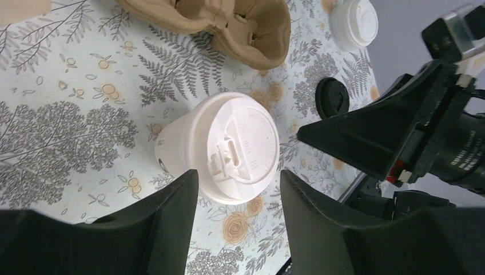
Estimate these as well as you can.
Please estimate the fingertips' distance from the cup at (219, 141).
A: 0.054 meters
B: 0.031 meters
B
How far does the white lid at (243, 144) sit to either side of the jaws? Measure in m.
0.002 meters to the right
For this image, determine the depth of the white lid at (243, 144).
A: 0.731 meters
B: 0.370 meters
C: 0.188 meters
C
